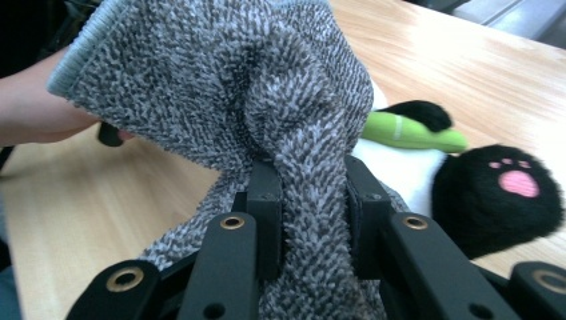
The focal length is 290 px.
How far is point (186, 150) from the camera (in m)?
0.09
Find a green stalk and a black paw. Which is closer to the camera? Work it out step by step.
Green stalk: pixel (410, 134), depth ≈ 14.9 cm
Black paw: pixel (498, 194), depth ≈ 11.8 cm
Compare the depths: 11.8 < 14.9
Answer: black paw
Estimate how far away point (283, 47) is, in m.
0.08
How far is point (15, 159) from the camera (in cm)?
32.2
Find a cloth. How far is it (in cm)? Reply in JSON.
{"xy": [267, 106], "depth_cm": 8.2}
